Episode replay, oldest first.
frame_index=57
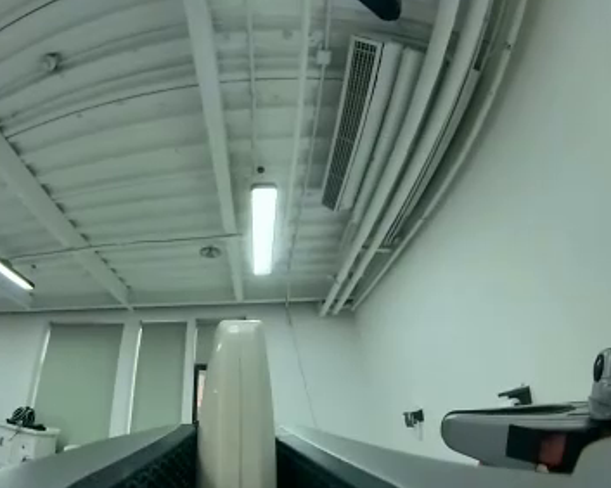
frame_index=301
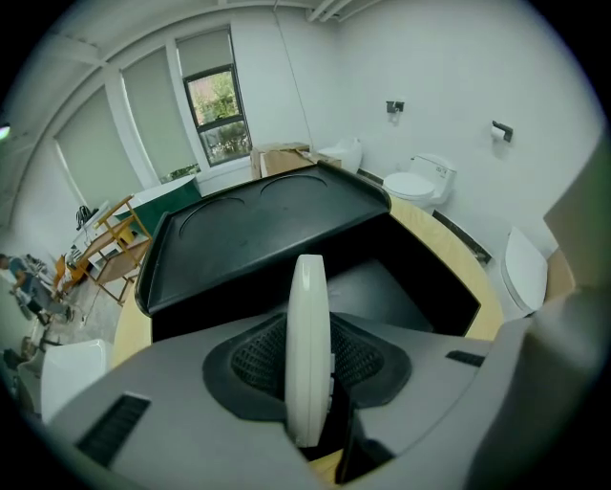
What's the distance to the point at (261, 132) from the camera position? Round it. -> Depth: 6 feet.
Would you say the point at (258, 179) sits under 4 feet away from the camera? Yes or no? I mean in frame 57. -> no
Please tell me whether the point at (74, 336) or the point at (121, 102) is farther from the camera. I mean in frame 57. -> The point at (74, 336) is farther.
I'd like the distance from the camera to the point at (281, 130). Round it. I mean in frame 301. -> Looks like 7 feet.
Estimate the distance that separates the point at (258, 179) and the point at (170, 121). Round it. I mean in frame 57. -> Estimated: 3 feet.
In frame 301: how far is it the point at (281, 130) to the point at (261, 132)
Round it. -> Straight line: 1 foot.
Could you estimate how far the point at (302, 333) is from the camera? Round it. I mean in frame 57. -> About 13 feet.
